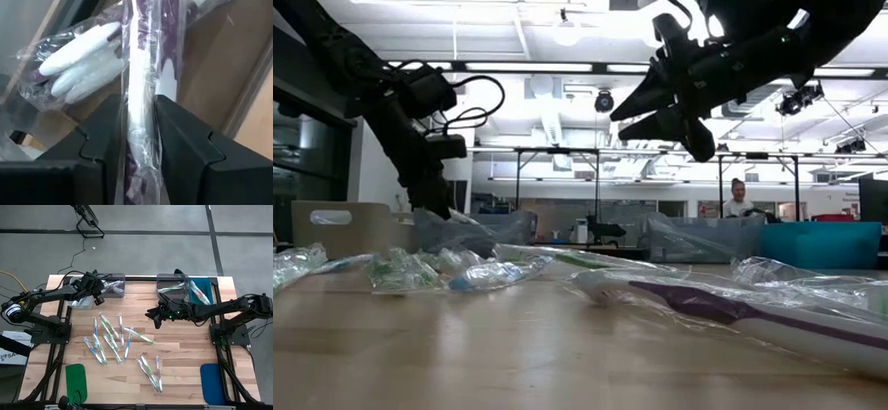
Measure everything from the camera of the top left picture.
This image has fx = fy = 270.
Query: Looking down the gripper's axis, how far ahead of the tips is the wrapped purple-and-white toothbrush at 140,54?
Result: 0.8 centimeters.
